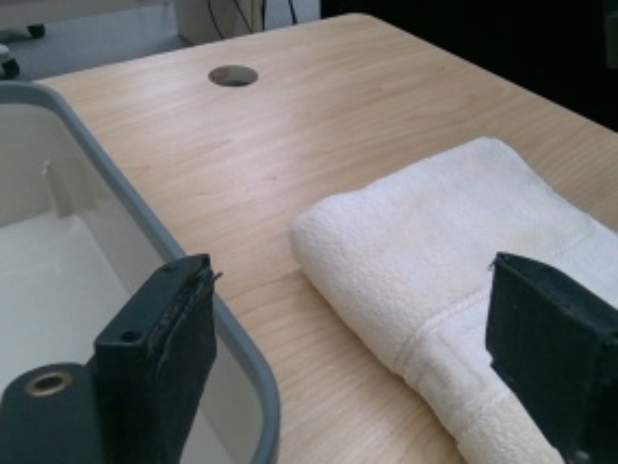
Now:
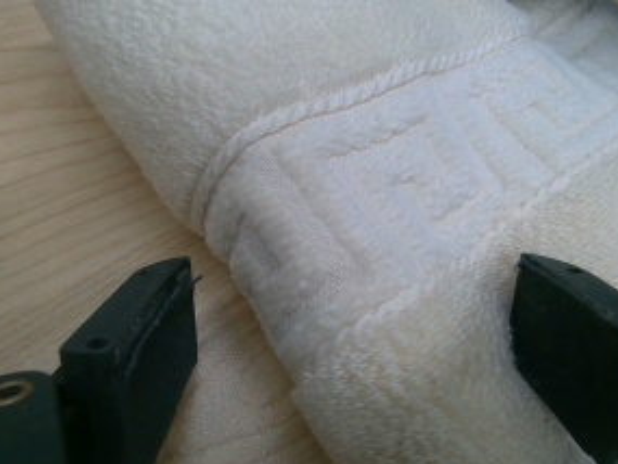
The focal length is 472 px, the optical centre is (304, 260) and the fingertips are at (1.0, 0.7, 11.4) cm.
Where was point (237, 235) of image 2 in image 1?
[423, 372]
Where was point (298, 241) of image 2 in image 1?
[453, 376]
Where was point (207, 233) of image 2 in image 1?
[405, 372]
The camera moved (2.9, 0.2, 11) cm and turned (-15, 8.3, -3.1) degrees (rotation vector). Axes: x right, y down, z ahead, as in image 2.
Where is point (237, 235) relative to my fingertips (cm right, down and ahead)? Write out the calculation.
Same point in image 1: (423, 372)
Lens distortion: small
With the camera's turn undone = (423, 372) rotated by (15, -8.3, 3.1) degrees = (347, 249)
Disparity in x = 347 − 237 = 110 px
Pixels from centre = 347 − 304 = 43 px
Depth = (focal length × move right − pixels from centre × move ahead) ÷ disparity = (472 × 2.9 − 43 × 11) ÷ 110 = (1368.8 − 473) ÷ 110 = 895.8 ÷ 110 = 8.1 cm
Right of the camera = (x − centre x) × depth ÷ focal length = (237 − 304) × 8.1 ÷ 472 = -1.1 cm
Down from the camera = (y − centre y) × depth ÷ focal length = (235 − 260) × 8.1 ÷ 472 = -0.4 cm
From the fingertips = (right, down, depth) − fingertips = (-1.1, -0.4, 8.1) − (1.0, 0.7, 11.4) = (-2.1, -1.1, -3.3) cm
Between the fingers? no
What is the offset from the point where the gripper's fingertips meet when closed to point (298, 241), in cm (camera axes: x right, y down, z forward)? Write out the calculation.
Same point in image 1: (453, 376)
Lens distortion: small
With the camera's turn undone = (453, 376) rotated by (15, -8.3, 3.1) degrees = (374, 254)
Disparity in x = 374 − 298 = 76 px
Pixels from centre = 374 − 304 = 70 px
Depth = (focal length × move right − pixels from centre × move ahead) ÷ disparity = (472 × 2.9 − 70 × 11) ÷ 76 = (1368.8 − 770) ÷ 76 = 598.8 ÷ 76 = 7.9 cm
Right of the camera = (x − centre x) × depth ÷ focal length = (298 − 304) × 7.9 ÷ 472 = -0.1 cm
Down from the camera = (y − centre y) × depth ÷ focal length = (241 − 260) × 7.9 ÷ 472 = -0.3 cm
From the fingertips = (right, down, depth) − fingertips = (-0.1, -0.3, 7.9) − (1.0, 0.7, 11.4) = (-1.1, -1.0, -3.5) cm
Between the fingers? no
